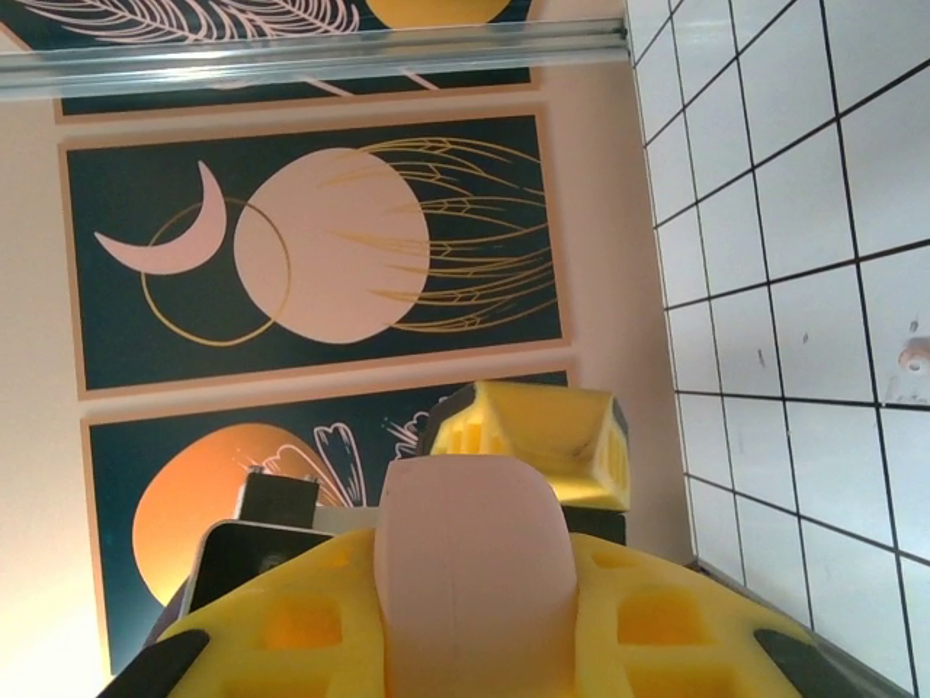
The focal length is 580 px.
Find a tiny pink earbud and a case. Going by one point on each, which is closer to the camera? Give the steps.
Tiny pink earbud: pixel (913, 354), depth ~ 35.6 cm
Case: pixel (468, 553), depth ~ 6.8 cm
Compare the depths: 6.8 < 35.6
Closer: case
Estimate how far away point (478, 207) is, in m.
0.769
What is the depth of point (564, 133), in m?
0.781
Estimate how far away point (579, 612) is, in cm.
6.8
